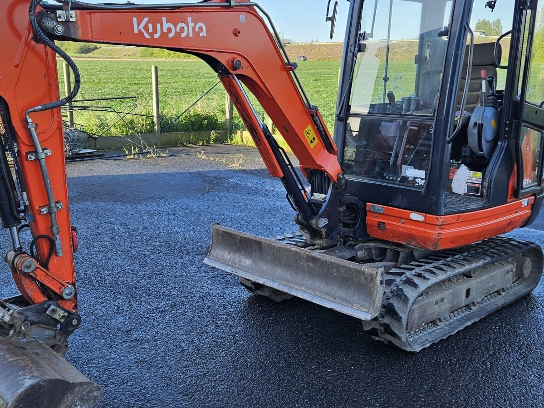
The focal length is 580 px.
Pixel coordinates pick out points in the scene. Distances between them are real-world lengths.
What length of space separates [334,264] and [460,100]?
1.83m

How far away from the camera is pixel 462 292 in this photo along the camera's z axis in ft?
16.1

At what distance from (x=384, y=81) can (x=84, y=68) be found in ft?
156

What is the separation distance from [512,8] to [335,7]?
144 cm

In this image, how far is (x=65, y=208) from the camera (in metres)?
3.41

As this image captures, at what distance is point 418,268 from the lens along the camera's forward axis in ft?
15.2

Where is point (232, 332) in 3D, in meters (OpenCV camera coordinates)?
(-0.32, 1.04, 4.68)

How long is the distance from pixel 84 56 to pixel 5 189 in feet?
212

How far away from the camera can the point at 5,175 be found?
3.19 metres

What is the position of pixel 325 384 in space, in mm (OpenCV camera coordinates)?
(364, 1222, 3967)

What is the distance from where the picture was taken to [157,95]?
47.5 ft

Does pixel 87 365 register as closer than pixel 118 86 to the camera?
Yes

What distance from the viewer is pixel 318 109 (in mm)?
4667

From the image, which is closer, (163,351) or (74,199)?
(163,351)

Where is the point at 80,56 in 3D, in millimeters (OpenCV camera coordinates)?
(-20210, -15586, 60969)

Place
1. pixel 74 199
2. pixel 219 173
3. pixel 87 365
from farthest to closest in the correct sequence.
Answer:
pixel 219 173 → pixel 74 199 → pixel 87 365

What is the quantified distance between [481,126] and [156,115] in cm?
1080

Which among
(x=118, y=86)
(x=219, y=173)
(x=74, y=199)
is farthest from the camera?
(x=118, y=86)

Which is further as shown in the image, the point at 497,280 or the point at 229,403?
the point at 497,280

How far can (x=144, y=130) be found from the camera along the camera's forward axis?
14676 millimetres

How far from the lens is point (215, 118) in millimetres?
15748

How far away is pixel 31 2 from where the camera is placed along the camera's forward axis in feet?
10.0

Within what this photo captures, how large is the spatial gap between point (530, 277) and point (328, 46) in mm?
3481
